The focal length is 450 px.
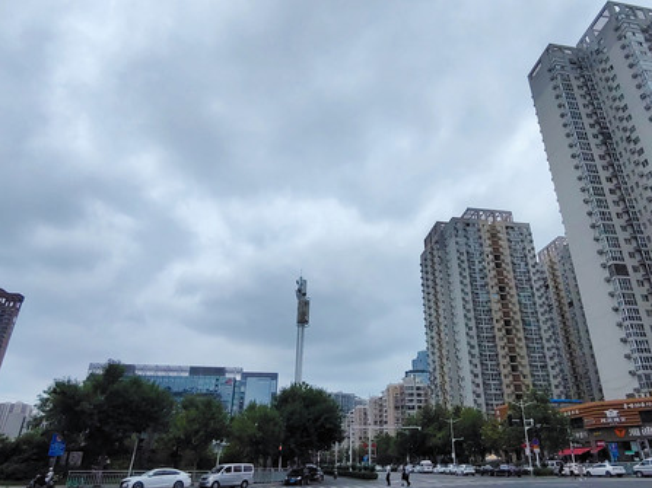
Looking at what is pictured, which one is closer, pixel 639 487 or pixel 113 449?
pixel 639 487

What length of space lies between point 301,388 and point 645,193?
219 ft

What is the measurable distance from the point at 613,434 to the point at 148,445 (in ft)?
208

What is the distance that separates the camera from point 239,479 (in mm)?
38352

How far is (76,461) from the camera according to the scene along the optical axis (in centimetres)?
3853

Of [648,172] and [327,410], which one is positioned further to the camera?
[648,172]

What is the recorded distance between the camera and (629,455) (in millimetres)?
61570

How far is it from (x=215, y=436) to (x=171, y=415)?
309 inches

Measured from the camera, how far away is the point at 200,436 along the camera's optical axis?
165 feet

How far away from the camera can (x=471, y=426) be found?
7646 centimetres

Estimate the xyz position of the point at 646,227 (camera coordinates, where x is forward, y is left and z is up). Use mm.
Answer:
(74506, -55979, 2793)

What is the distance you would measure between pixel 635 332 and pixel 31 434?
78550mm

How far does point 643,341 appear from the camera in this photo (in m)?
67.6

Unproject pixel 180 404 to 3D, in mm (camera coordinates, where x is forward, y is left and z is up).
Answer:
(53914, 16679, -18556)

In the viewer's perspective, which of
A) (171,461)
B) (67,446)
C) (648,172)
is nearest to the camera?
(67,446)

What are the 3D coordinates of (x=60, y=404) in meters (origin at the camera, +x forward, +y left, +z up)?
(39.46, 21.88, -13.31)

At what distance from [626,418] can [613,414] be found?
171 centimetres

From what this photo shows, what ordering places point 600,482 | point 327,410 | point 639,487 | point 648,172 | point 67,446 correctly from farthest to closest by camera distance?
point 648,172, point 327,410, point 67,446, point 600,482, point 639,487

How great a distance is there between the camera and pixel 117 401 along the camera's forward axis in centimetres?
4111

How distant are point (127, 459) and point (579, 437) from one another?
216ft

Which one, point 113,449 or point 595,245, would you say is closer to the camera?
point 113,449

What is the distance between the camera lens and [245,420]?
177 feet

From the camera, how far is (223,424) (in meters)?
53.3
